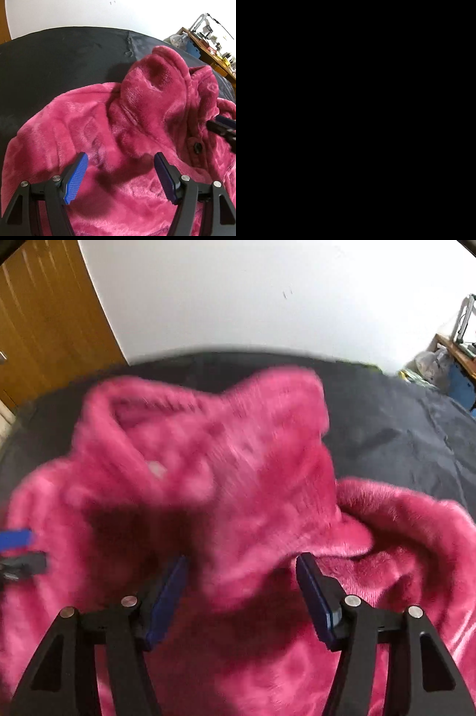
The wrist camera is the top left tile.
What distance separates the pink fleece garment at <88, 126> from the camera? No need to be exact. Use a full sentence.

Along the camera's viewing axis, the pink fleece garment at <88, 126> is 0.12 meters out.

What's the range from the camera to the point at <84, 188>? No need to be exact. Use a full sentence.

Relative to the camera, the point at <84, 188> sits at a depth of 0.10 meters.

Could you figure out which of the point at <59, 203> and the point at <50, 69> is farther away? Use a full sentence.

From the camera's viewpoint, the farther of the point at <59, 203> and the point at <50, 69> is the point at <50, 69>.

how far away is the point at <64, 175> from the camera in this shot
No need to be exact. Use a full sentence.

The camera is separated from the point at <64, 175> by 0.07 meters.

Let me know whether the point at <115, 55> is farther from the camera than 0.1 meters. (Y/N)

Y.

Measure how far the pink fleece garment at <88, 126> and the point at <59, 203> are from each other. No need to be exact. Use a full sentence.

A straight line from the pink fleece garment at <88, 126> to the point at <59, 203> would be 0.08 meters long.

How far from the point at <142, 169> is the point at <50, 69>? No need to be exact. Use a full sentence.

Taking depth into account, the point at <50, 69> and the point at <142, 169> are 0.21 meters apart.

